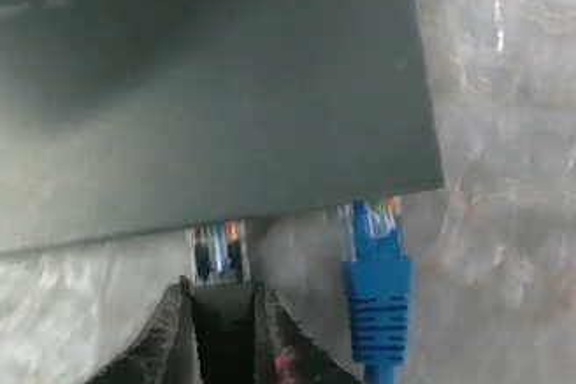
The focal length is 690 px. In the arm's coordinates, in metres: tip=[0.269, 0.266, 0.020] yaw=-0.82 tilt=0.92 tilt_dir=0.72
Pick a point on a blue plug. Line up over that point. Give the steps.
Blue plug: pixel (376, 284)
Where the gripper would land: (226, 302)
Gap right in the image: about 0.030 m
Gap up in the image: about 0.005 m
Image right, in the arm's axes = (cos(yaw), sin(yaw)) = (cos(-0.82), sin(-0.82)) = (0.682, -0.731)
Image up, in the arm's axes = (-sin(yaw), cos(yaw)) = (0.731, 0.682)
Move = gap right * image right + gap up * image up = 0.030 * (0.682, -0.731) + 0.005 * (0.731, 0.682) = (0.024, -0.019) m
New position = tip + move = (0.269, 0.266) + (0.024, -0.019) = (0.293, 0.247) m
Distance to move = sqrt(0.024^2 + (-0.019)^2) = 0.031 m
Lined up to begin with (within 0.02 m)? 0.031 >= 0.02, so no
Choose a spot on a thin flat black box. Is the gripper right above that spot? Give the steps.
Thin flat black box: pixel (28, 100)
Where the gripper would land: (226, 302)
Gap right in the image: about -0.038 m
Gap up in the image: about 0.041 m
Image right, in the arm's axes = (cos(yaw), sin(yaw)) = (cos(-0.82), sin(-0.82)) = (0.682, -0.731)
Image up, in the arm's axes = (-sin(yaw), cos(yaw)) = (0.731, 0.682)
Move = gap right * image right + gap up * image up = -0.038 * (0.682, -0.731) + 0.041 * (0.731, 0.682) = (0.004, 0.056) m
New position = tip + move = (0.269, 0.266) + (0.004, 0.056) = (0.273, 0.322) m
Distance to move = sqrt(0.004^2 + 0.056^2) = 0.056 m
Lined up (within 0.02 m)? 0.056 >= 0.02, so no
